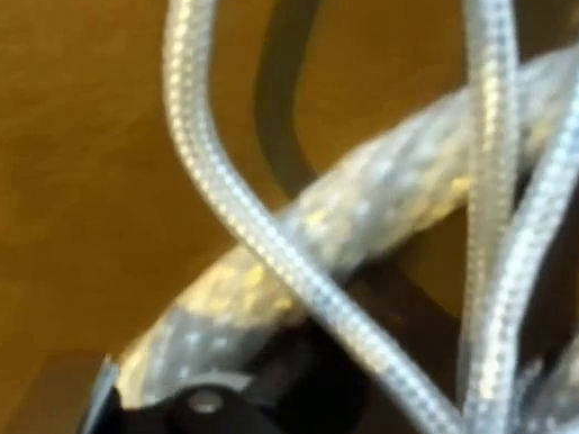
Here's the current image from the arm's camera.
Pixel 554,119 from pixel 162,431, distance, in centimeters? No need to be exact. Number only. 7
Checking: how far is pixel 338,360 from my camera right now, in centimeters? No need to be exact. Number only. 14
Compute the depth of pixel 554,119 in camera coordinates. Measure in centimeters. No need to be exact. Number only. 13
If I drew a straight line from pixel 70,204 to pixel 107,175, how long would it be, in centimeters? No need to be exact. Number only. 1
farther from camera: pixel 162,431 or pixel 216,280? pixel 216,280
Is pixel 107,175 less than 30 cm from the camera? yes
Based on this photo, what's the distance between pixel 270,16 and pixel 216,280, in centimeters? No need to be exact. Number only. 5
